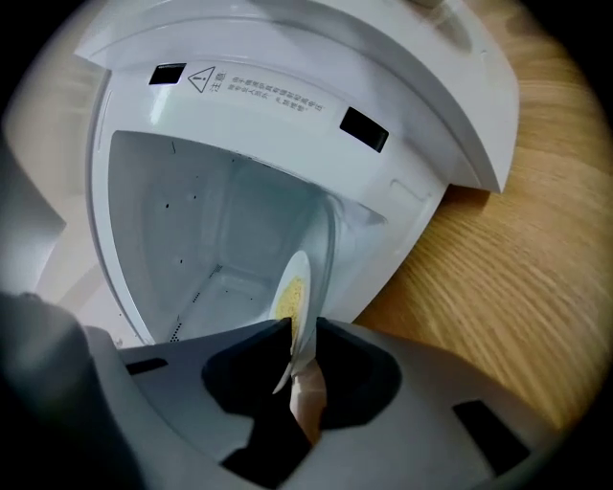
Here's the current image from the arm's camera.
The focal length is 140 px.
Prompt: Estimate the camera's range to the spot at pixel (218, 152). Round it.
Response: It's about 18 centimeters away.

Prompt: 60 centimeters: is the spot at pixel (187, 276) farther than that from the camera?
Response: No.

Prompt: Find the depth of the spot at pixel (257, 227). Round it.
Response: 32 centimeters from the camera.

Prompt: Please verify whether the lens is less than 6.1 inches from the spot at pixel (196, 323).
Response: No.

